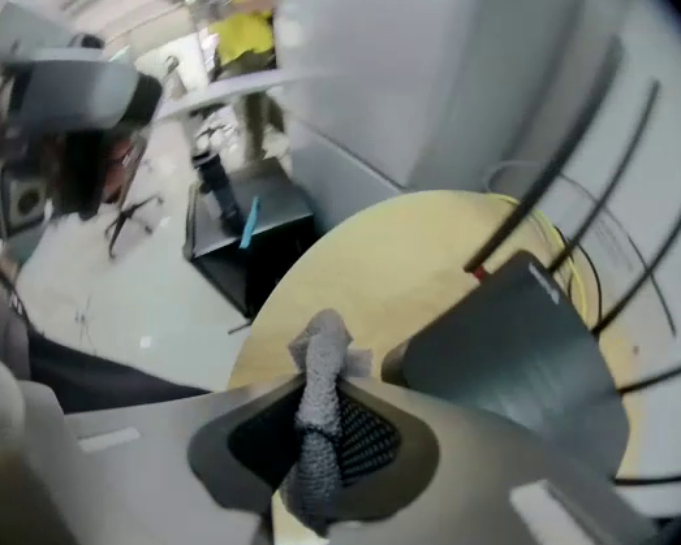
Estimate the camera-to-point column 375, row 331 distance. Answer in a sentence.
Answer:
Measured from the camera, point column 375, row 331 is 0.149 m away.
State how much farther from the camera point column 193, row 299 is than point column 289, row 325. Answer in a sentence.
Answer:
The difference in camera distance, point column 193, row 299 minus point column 289, row 325, is 0.740 m.
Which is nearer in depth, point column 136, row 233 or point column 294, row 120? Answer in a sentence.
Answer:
Looking at point column 136, row 233 and point column 294, row 120, what sits nearer the lens is point column 294, row 120.
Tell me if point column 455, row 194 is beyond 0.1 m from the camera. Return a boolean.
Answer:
True
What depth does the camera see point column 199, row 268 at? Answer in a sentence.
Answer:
From where the picture was taken, point column 199, row 268 is about 0.484 m away.
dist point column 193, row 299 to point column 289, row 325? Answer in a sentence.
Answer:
The distance from point column 193, row 299 to point column 289, row 325 is 1.061 m.
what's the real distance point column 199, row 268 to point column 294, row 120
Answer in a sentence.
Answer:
Between point column 199, row 268 and point column 294, row 120, the distance is 0.518 m.
